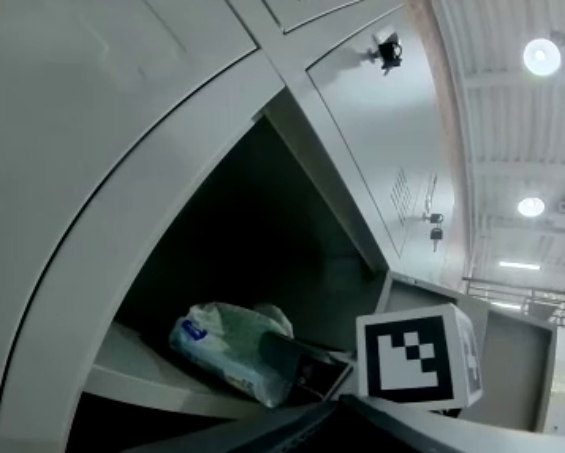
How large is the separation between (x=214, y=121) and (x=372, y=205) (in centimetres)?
18.7

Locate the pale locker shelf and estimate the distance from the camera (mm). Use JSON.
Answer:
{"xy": [121, 376], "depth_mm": 127}

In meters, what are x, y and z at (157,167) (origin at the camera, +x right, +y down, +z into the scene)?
(-0.058, -0.029, 0.113)

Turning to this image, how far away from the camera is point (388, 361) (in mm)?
116

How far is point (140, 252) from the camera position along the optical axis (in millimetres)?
107

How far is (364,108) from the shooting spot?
0.800 feet

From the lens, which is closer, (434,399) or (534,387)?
(434,399)

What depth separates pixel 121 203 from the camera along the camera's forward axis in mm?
101

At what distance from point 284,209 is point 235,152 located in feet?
0.276

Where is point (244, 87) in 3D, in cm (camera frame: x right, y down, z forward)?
(-2.5, -8.4, 14.5)

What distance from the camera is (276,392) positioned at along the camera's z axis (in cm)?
18.9

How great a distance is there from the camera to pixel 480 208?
4.133 m

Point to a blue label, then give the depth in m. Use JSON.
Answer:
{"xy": [225, 349], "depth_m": 0.231}

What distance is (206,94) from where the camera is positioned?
12.9cm

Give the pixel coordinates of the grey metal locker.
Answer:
[67,197]

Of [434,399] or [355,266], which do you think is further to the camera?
[355,266]

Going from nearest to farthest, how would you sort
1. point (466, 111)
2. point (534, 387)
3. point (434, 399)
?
point (434, 399) → point (534, 387) → point (466, 111)

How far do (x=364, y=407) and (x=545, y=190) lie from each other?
5465 mm

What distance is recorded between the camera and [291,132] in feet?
0.631

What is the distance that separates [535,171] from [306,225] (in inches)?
202.31
